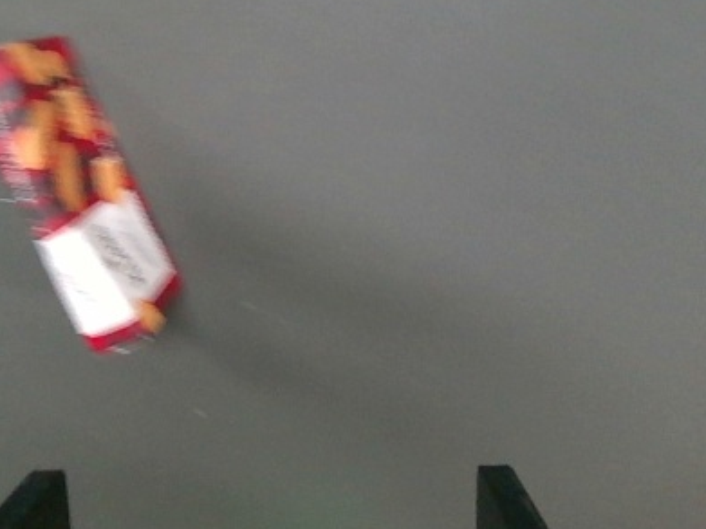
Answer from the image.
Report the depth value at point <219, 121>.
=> Approximately 52.7cm.
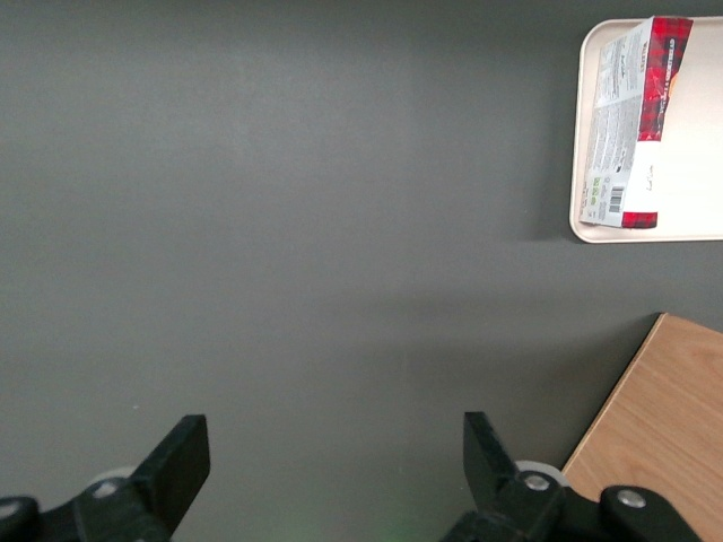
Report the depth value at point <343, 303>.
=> Approximately 59.1cm.
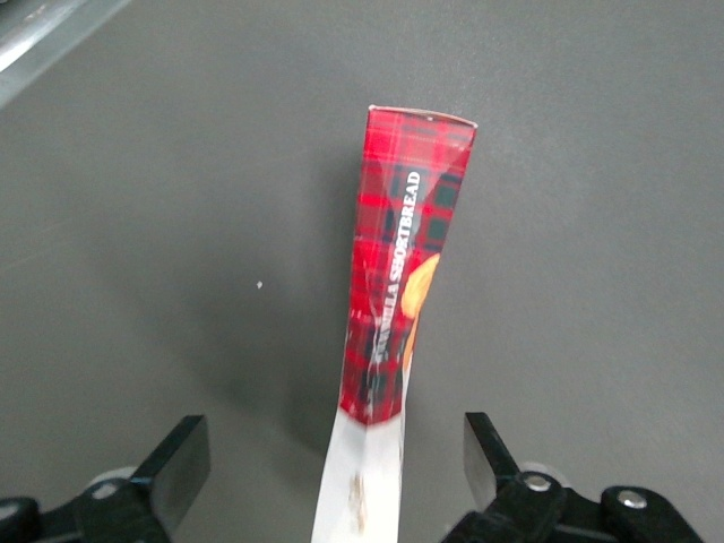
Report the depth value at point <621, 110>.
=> Approximately 25.6cm.
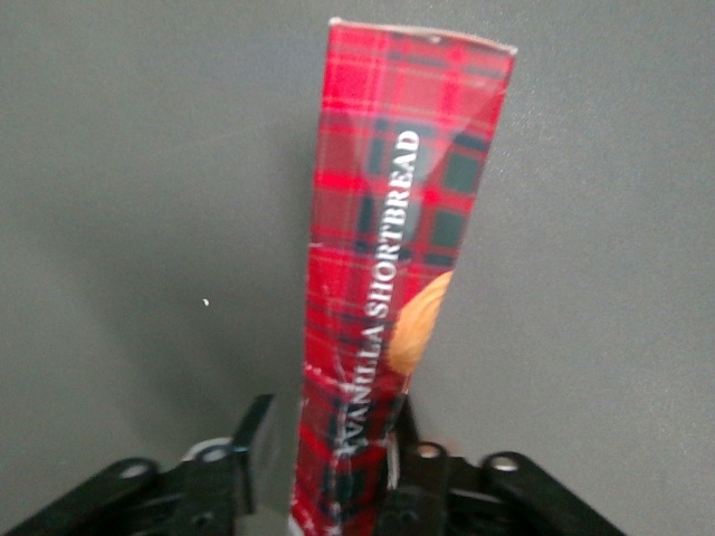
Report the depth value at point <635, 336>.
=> Approximately 20.7cm.
